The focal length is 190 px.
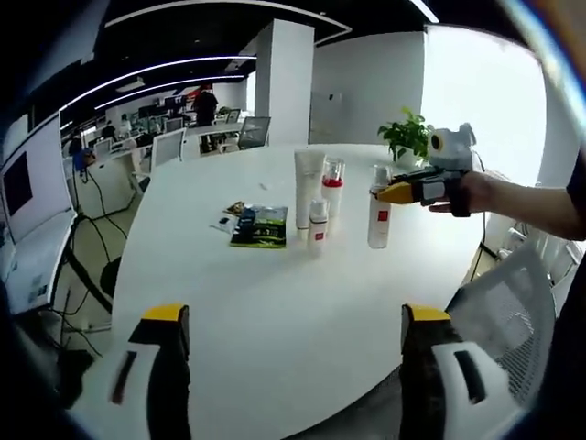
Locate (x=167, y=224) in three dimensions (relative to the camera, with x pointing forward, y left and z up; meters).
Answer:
(0.434, 0.346, -0.010)

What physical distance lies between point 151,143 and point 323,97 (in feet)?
10.13

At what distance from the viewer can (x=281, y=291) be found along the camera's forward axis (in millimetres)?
297

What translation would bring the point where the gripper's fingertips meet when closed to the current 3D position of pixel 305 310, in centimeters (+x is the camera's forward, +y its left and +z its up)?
(14.5, -1.6, -8.5)

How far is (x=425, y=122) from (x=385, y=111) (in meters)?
1.79

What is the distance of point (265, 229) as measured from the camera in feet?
1.41

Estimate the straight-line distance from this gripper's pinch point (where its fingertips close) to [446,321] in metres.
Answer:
0.10

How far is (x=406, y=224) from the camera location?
47.9 centimetres

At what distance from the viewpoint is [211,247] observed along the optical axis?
37.3 centimetres

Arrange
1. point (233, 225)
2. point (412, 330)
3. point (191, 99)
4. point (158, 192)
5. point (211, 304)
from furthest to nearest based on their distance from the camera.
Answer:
1. point (191, 99)
2. point (158, 192)
3. point (233, 225)
4. point (211, 304)
5. point (412, 330)

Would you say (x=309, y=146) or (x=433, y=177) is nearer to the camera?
(x=433, y=177)

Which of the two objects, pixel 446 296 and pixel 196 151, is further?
pixel 196 151

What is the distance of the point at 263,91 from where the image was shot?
2497 mm

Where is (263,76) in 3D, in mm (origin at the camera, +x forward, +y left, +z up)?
(2378, 519, 2238)

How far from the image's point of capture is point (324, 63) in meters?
2.85

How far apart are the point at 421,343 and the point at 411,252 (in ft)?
1.25

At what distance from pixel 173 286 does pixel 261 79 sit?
321.1cm

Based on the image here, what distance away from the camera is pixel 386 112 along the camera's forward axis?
7.501 ft

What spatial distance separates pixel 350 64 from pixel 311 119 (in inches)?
58.38

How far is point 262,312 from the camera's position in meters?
0.26

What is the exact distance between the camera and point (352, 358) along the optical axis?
201mm

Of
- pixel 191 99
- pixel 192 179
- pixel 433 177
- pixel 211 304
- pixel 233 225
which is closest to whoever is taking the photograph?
pixel 433 177

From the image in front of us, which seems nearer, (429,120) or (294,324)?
(294,324)

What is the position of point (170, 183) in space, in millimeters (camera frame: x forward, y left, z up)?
(658, 512, 148)

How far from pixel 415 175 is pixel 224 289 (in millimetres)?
360

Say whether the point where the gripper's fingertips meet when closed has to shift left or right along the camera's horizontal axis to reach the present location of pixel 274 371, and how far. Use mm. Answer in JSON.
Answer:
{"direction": "left", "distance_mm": 25}

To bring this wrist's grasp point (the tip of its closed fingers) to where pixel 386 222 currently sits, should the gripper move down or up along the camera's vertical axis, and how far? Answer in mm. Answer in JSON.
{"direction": "up", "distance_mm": 47}
